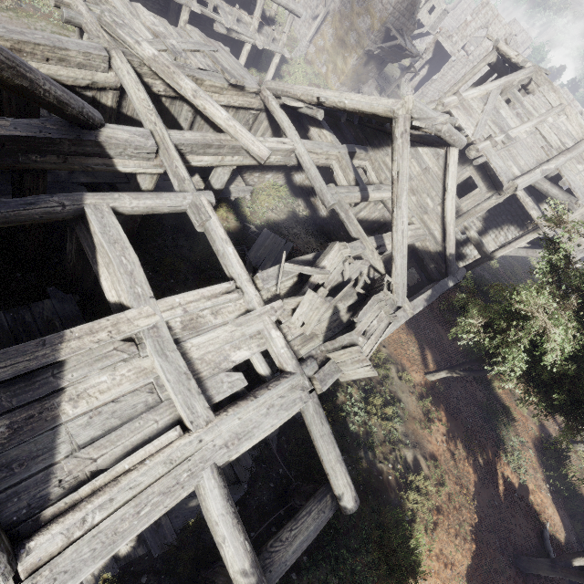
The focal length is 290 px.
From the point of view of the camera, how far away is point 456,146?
35.1 feet

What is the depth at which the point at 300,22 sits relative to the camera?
28891mm

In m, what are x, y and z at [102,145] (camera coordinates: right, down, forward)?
(-3.76, -2.91, 5.80)

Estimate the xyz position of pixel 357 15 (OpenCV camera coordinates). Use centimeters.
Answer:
(549, -2330, 2456)

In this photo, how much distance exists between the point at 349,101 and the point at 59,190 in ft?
27.3

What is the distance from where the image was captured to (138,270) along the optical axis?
16.6 ft

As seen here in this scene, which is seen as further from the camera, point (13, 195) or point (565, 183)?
point (565, 183)

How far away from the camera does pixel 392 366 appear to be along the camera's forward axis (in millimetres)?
12016

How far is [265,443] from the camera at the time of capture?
8000 mm

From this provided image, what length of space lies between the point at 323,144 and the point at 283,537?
11161 mm

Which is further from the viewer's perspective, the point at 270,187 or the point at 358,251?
the point at 270,187

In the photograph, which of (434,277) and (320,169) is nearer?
(434,277)

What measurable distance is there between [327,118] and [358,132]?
152cm

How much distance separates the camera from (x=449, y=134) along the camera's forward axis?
9.57 m

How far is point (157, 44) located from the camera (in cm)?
795

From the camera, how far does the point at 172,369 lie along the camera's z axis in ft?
15.4

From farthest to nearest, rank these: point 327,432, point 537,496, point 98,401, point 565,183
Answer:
point 565,183 > point 537,496 > point 327,432 > point 98,401

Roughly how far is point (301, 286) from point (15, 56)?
583 centimetres

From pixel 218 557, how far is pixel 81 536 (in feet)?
12.7

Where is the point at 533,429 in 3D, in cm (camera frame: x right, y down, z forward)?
(1177, 670, 1424)

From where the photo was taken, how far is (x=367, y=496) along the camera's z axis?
319 inches

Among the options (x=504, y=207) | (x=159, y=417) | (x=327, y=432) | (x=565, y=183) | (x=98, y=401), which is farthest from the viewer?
(x=504, y=207)

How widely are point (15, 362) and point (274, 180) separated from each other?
14.4m
